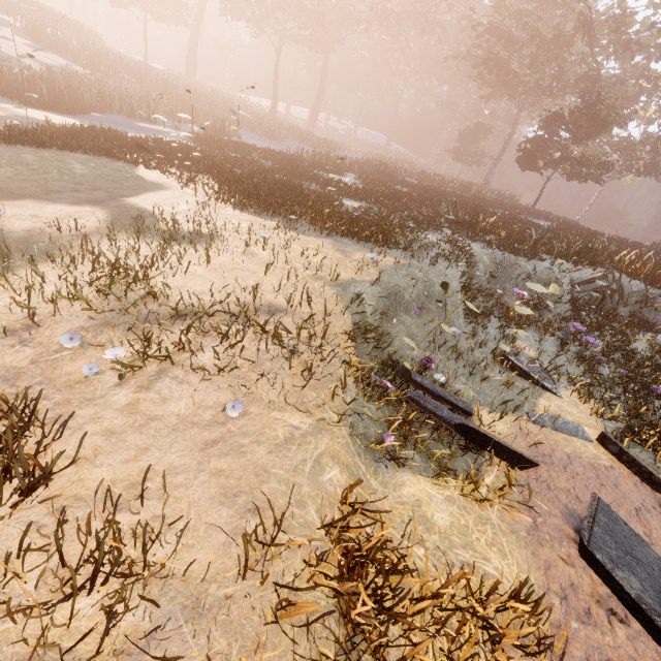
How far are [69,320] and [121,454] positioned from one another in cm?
209

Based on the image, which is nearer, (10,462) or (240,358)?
(10,462)

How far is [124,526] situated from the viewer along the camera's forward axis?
2.71 metres

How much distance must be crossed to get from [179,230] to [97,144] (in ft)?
19.0

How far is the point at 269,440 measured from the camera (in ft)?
12.2

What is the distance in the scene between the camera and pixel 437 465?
436cm

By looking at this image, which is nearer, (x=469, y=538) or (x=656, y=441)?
(x=469, y=538)

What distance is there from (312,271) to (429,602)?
17.3 ft

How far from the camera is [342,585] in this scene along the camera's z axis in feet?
8.76

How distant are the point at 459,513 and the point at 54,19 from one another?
153ft

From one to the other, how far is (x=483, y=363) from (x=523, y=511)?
2.87 meters

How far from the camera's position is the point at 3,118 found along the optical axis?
1130 centimetres

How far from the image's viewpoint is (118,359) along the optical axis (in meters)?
4.17

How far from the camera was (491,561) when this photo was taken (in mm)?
3453

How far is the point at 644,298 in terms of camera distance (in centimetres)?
1303

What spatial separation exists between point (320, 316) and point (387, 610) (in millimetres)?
3675

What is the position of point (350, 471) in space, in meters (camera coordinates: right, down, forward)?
(0.23, 1.59, 3.73)

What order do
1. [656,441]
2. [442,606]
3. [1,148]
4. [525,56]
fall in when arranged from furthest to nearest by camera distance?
[525,56], [1,148], [656,441], [442,606]

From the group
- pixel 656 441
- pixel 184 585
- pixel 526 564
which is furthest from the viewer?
pixel 656 441

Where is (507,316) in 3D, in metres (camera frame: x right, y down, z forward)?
(5.02, -0.39, 9.36)

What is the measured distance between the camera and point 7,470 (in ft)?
9.12

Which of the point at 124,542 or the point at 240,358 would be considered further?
the point at 240,358

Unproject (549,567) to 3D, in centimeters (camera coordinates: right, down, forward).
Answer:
(236, 254, 355)
